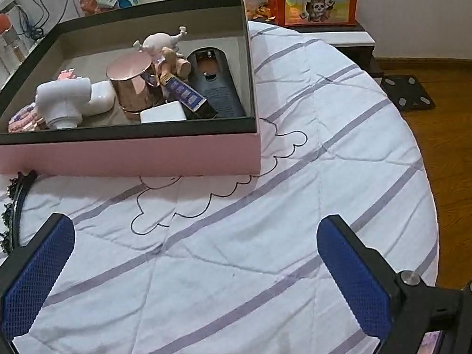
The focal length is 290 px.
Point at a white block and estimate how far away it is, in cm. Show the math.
Pixel: (163, 112)
Edge pixels: (140, 113), (184, 110)
Size in pixels = sqrt((184 - 140)^2 + (113 - 110)^2) = 44 px
Real size: about 4.0 cm
Distance from the camera = focal length * real size / size in pixels = 290 * 4.0 / 44 = 26.4 cm
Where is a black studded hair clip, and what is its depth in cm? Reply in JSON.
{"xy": [16, 206], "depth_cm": 23.3}
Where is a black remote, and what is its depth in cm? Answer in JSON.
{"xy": [216, 83], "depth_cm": 28.3}
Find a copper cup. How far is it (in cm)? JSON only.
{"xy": [134, 88], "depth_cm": 25.8}
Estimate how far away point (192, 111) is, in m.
0.239
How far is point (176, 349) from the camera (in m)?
0.143
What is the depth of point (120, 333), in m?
0.155
